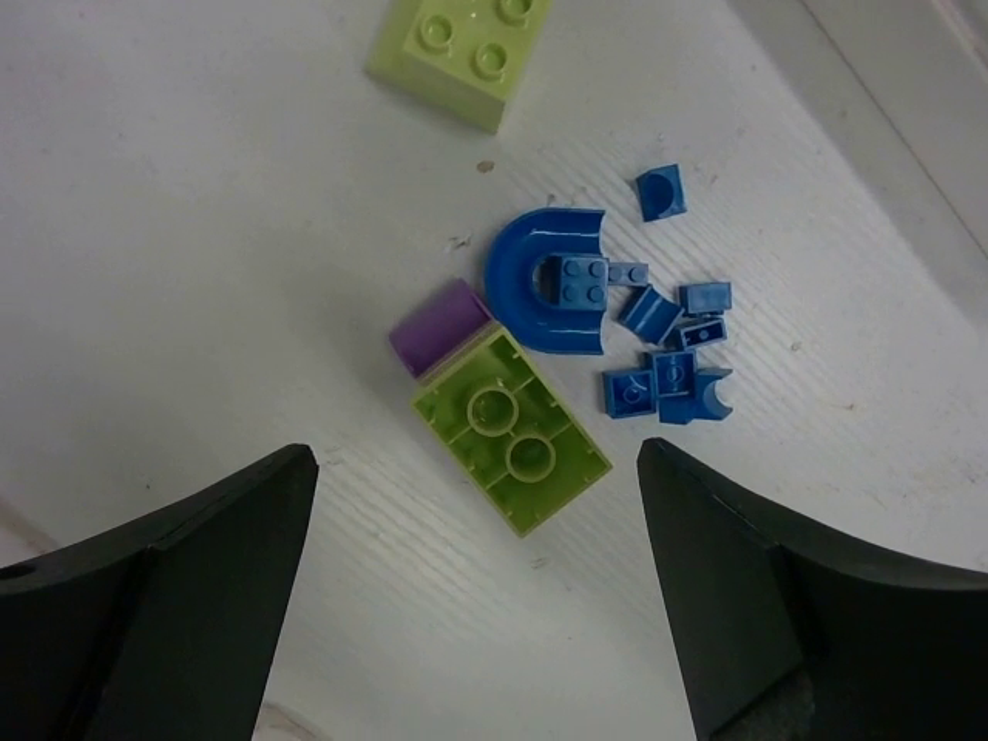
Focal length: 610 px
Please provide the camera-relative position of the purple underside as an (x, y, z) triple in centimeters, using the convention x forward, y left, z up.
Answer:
(19.3, 1.4, 1.8)
